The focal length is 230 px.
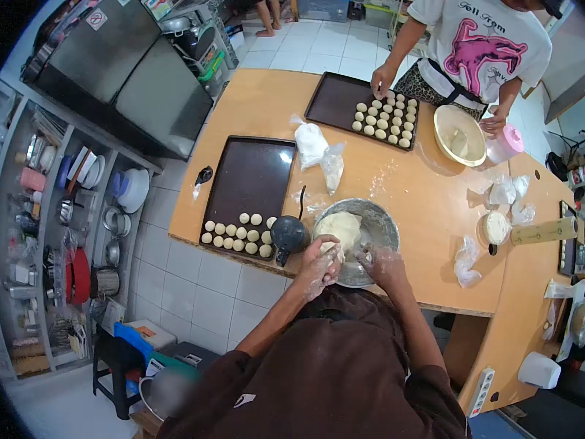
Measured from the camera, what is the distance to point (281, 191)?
2.175 ft

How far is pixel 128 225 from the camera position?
1.379 meters

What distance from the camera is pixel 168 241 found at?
1489 mm

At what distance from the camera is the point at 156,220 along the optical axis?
151.3 cm

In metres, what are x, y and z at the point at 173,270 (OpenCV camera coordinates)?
(-0.885, 0.365, 1.460)

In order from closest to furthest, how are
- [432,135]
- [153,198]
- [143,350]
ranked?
[432,135], [143,350], [153,198]

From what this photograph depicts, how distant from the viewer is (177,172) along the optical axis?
1584 mm

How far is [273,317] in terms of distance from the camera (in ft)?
1.325

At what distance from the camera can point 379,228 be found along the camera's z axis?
0.576 meters

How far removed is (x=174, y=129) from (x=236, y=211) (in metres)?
1.313

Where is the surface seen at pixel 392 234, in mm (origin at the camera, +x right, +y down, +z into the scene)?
(260, 37, 547)

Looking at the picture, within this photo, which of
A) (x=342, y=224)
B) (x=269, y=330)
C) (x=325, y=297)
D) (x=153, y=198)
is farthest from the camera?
(x=153, y=198)

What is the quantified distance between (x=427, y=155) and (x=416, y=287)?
1.412ft

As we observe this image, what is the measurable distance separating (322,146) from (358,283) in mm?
403

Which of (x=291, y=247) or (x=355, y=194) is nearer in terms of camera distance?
(x=291, y=247)

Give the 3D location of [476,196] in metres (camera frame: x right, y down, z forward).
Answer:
(0.629, -0.086, 0.581)

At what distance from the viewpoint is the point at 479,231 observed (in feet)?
1.857

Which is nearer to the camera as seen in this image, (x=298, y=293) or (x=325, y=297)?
(x=298, y=293)

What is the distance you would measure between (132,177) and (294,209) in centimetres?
141.3

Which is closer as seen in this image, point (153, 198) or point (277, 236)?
point (277, 236)

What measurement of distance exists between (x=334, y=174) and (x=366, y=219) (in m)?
0.156

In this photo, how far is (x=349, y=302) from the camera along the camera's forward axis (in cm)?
45.0

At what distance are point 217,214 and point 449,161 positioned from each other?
31.14 inches
